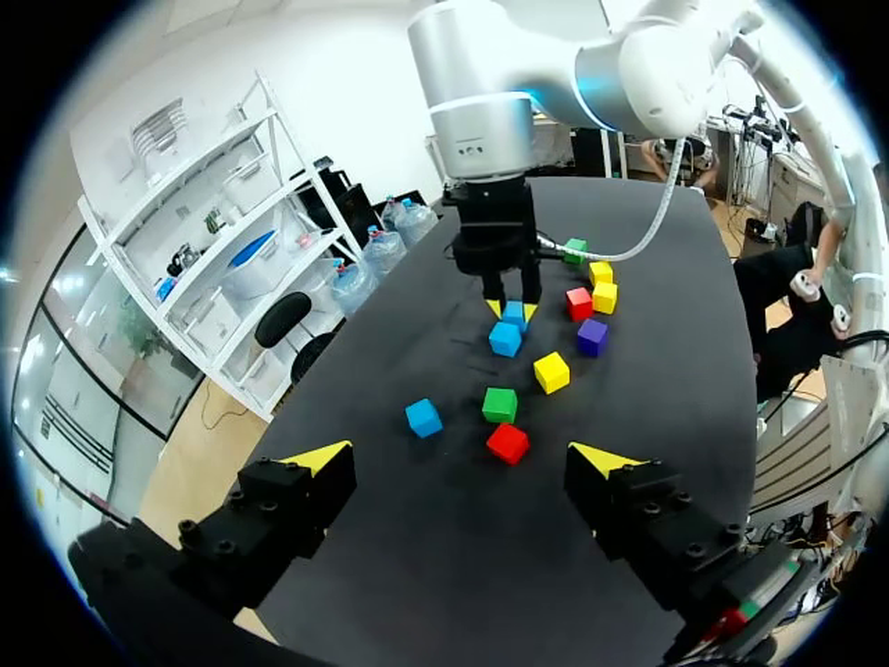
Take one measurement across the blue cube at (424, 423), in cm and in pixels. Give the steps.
Real size ≈ 4.1 cm
Endpoints: (415, 403), (430, 434)
Size in the image = √((430 - 415)² + (434 - 403)²) = 34 px
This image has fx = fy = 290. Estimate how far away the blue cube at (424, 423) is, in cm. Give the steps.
Depth = focal length · real size / size in the image = 290 · 4.1 / 34 = 35.0 cm
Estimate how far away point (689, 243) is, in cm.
40.6
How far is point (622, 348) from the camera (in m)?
0.328
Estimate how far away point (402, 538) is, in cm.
25.9
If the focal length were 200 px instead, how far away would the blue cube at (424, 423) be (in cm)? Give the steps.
Depth = focal length · real size / size in the image = 200 · 4.1 / 34 = 24.1 cm
